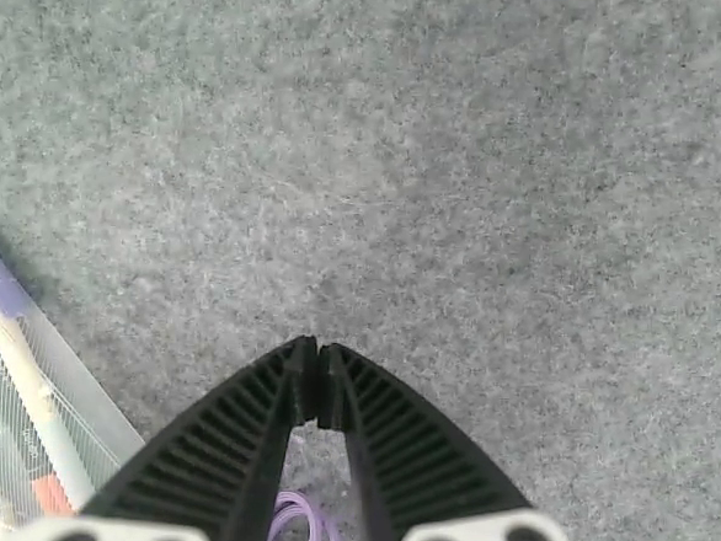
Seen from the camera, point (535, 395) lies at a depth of 27.3 centimetres.
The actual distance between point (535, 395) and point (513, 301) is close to 4.8 centimetres.
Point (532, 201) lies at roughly 26.2 centimetres from the camera.
